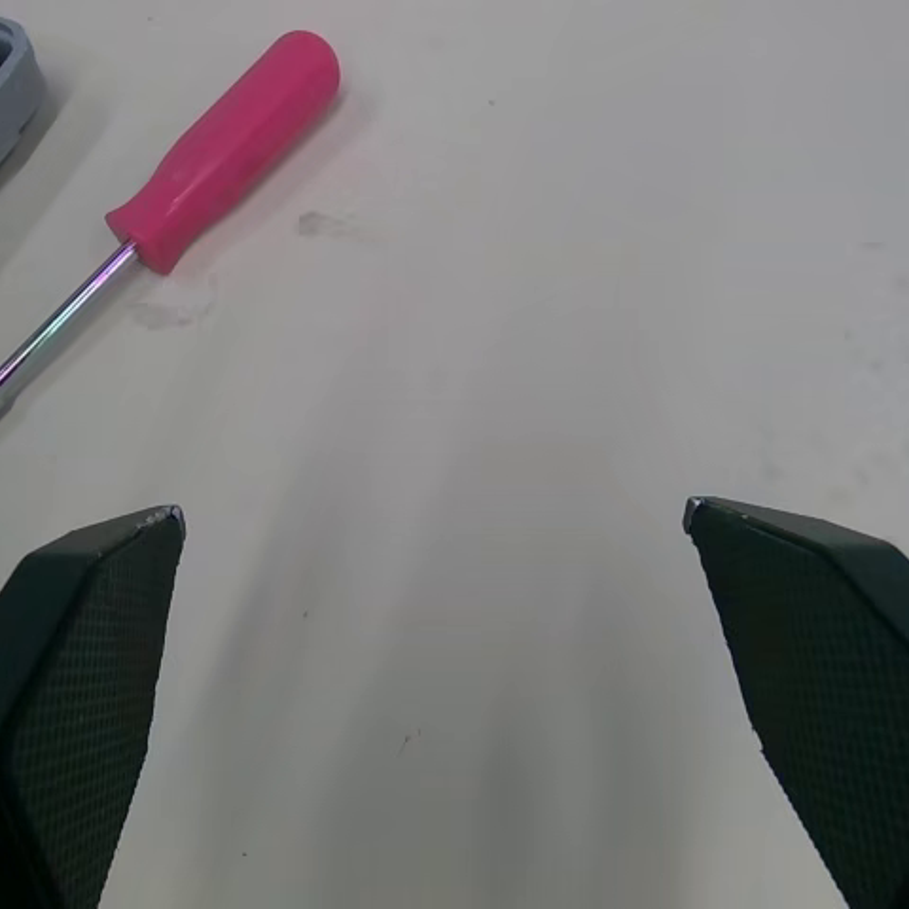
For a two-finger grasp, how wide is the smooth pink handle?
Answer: 0.024 m or so.
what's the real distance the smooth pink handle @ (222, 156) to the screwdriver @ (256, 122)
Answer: About 0.015 m.
